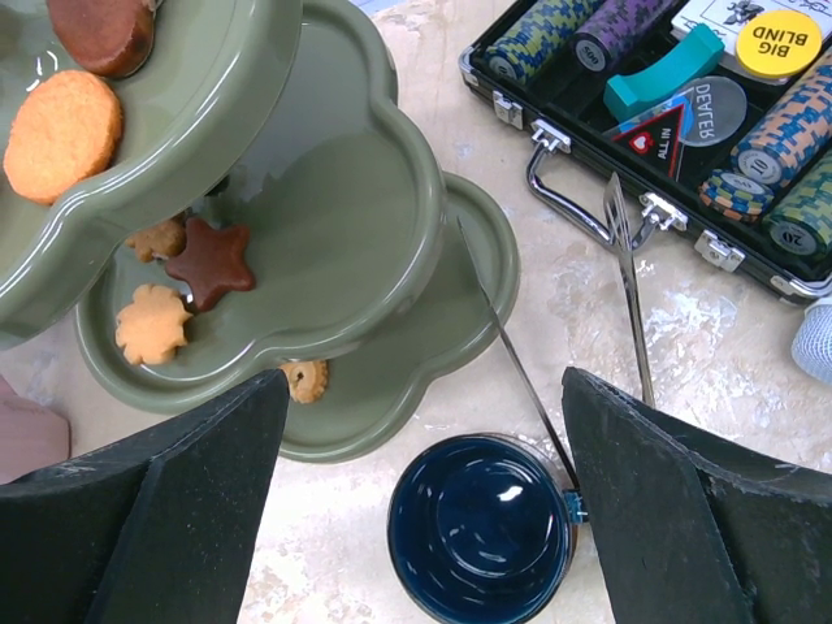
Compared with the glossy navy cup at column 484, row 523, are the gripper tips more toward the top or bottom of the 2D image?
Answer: top
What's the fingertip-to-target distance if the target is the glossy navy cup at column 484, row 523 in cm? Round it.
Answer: 20
